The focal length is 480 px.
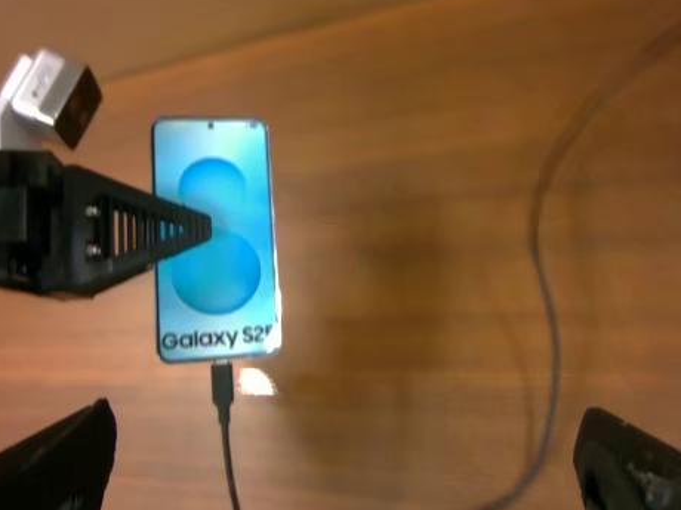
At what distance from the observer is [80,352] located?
19.62 inches

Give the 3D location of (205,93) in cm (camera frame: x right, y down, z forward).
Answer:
(-15.6, -18.6, 55.3)

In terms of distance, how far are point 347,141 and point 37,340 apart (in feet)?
1.315

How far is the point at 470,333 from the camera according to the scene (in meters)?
0.366

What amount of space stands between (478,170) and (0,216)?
13.14 inches

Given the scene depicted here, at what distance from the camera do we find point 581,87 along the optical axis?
39.6cm

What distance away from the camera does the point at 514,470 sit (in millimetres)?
327

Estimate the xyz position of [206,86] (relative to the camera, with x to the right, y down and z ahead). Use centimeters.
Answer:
(-15.5, -19.6, 55.6)

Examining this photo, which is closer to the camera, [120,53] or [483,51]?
[483,51]

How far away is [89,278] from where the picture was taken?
0.236 meters

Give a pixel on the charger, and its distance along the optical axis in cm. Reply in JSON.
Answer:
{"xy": [227, 435], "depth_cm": 40.4}

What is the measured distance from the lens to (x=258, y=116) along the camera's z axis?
51.3 cm

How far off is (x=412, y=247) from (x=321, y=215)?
0.306 feet

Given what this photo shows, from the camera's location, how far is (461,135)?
0.421 metres

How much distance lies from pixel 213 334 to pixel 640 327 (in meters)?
0.283

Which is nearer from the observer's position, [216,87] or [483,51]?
[483,51]

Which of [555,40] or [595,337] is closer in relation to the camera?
[595,337]

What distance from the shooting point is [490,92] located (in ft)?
1.391
